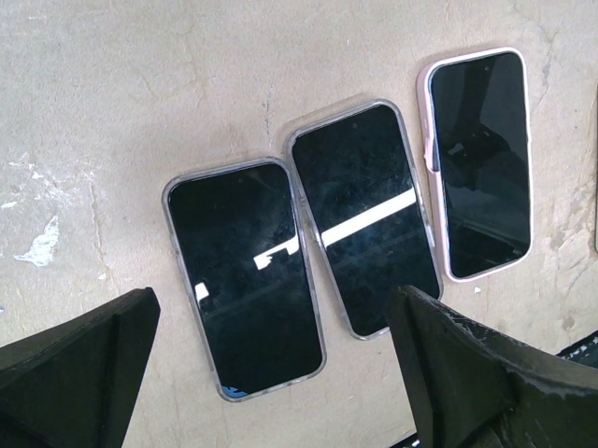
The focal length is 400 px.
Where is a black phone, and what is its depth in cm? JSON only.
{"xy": [480, 179], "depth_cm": 27.2}
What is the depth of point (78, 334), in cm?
9.5
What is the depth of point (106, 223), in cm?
22.3
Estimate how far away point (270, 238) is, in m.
0.242
